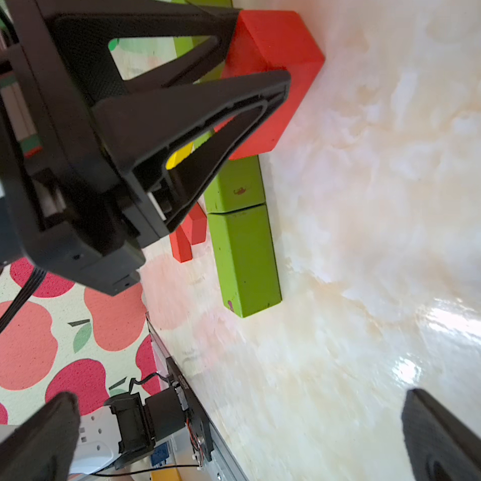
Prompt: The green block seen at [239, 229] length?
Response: 5.9 centimetres

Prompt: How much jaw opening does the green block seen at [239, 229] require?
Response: 3.7 centimetres

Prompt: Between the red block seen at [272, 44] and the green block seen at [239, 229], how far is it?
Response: 9.8 centimetres

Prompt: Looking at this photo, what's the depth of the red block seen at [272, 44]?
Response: 13.7 centimetres

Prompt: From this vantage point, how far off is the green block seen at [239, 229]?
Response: 20.3 centimetres

